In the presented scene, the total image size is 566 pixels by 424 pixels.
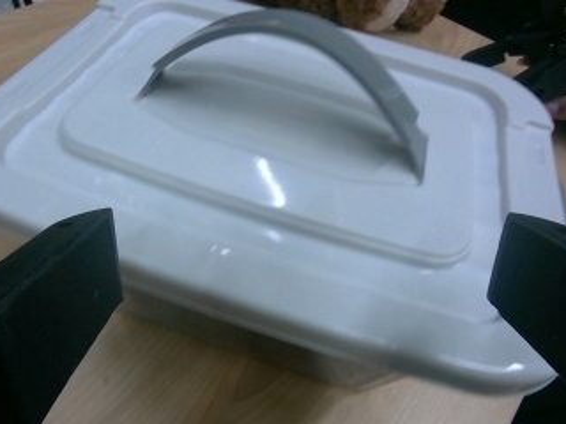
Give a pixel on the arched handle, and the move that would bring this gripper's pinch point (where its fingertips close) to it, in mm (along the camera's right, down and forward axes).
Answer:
(301, 25), offset (1, -76, 26)

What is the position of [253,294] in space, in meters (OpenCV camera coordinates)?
(-0.010, 0.027, 0.125)

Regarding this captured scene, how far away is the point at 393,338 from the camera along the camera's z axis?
0.121 meters

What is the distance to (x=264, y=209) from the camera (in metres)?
0.143

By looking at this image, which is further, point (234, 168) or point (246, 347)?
point (246, 347)

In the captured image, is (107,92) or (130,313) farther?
(130,313)

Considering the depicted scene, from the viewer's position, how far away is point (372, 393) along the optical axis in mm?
229

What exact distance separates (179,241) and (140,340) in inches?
5.18

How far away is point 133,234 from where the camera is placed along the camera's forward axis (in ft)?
0.401

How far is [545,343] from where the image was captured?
0.079 meters

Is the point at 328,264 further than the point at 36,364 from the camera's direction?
Yes

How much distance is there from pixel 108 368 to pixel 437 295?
190mm

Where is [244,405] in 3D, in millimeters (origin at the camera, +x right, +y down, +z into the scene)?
(-22, 111, 218)

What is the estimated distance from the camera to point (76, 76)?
174mm

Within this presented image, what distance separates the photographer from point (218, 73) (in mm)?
185

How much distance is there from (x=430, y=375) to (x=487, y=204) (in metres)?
0.079

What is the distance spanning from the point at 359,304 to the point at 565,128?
15.79 inches

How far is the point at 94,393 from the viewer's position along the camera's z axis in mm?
213
